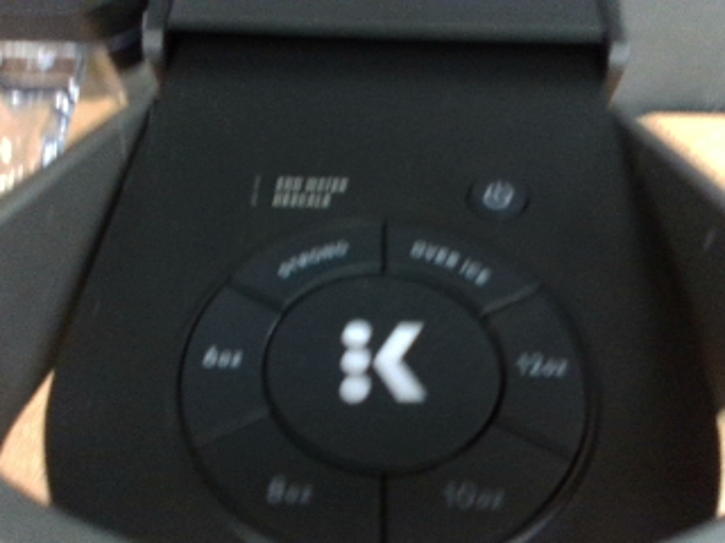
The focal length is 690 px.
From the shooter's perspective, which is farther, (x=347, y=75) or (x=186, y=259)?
(x=347, y=75)

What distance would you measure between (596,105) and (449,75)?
34 mm

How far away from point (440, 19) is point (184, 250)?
0.283 feet

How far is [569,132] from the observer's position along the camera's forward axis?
6.15 inches

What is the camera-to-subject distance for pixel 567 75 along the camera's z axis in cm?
16.5

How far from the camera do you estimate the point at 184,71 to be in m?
0.16

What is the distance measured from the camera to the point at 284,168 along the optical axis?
15.0 centimetres

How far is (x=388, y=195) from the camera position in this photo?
14.6 centimetres

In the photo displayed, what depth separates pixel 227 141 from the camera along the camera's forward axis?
0.15m

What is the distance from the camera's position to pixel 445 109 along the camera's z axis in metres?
0.16

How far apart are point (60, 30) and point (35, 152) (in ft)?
0.11

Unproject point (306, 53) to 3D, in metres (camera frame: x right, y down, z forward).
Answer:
(-0.016, -0.052, 0.167)

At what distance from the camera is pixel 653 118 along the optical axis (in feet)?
1.78

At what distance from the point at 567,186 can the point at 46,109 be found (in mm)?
145

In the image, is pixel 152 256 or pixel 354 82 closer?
pixel 152 256

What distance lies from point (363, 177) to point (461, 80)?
37 millimetres

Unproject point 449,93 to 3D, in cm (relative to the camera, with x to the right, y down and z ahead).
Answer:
(1.8, -4.1, 16.1)

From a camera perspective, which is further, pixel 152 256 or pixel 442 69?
pixel 442 69

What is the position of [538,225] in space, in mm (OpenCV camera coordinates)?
(34, -9, 143)

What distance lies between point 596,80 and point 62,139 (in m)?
0.14

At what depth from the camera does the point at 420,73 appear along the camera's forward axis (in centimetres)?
16.4
